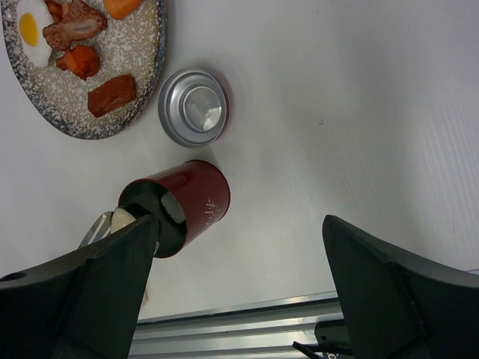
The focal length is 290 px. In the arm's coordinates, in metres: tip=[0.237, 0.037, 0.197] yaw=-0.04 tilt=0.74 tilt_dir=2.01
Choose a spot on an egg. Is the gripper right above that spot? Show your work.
Egg: at (34, 16)
Where the gripper would land: (308, 164)
Offset right in the image ≈ -0.345 m
Offset up in the image ≈ 0.177 m
Image right, in the arm's axes = (cos(yaw), sin(yaw)) = (cos(-0.04), sin(-0.04)) = (0.999, -0.040)
Image up, in the arm's axes = (-sin(yaw), cos(yaw)) = (0.040, 0.999)
Move = offset right × image right + offset up × image up = -0.345 × (0.999, -0.040) + 0.177 × (0.040, 0.999) = (-0.338, 0.191) m
Target = tip + move = (0.237, 0.037) + (-0.338, 0.191) = (-0.101, 0.228) m
Distance to move = √((-0.338)² + 0.191²) = 0.388 m
Lined up (within 0.02 m)? 0.388 ≥ 0.02, so no
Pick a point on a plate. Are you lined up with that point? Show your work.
Plate: at (130, 46)
Where the gripper would land: (308, 164)
Offset right in the image ≈ -0.217 m
Offset up in the image ≈ 0.135 m
Image right, in the arm's axes = (cos(yaw), sin(yaw)) = (cos(-0.04), sin(-0.04)) = (0.999, -0.040)
Image up, in the arm's axes = (-sin(yaw), cos(yaw)) = (0.040, 0.999)
Move = offset right × image right + offset up × image up = -0.217 × (0.999, -0.040) + 0.135 × (0.040, 0.999) = (-0.211, 0.144) m
Target = tip + move = (0.237, 0.037) + (-0.211, 0.144) = (0.026, 0.181) m
Distance to move = √((-0.211)² + 0.144²) = 0.255 m
Lined up (within 0.02 m)? 0.255 ≥ 0.02, so no
